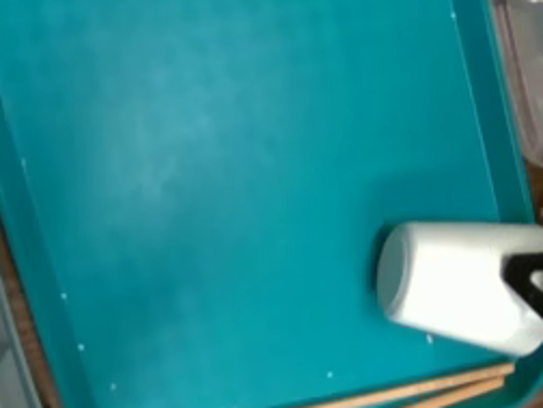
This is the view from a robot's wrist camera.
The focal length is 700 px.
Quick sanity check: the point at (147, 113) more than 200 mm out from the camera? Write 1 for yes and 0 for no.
1
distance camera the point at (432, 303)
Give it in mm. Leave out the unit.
378
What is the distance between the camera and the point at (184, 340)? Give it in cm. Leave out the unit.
40.0
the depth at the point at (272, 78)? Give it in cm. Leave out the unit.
41.1
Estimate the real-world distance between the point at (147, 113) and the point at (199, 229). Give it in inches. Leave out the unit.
2.8
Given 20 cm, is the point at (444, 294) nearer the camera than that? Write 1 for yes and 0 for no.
0
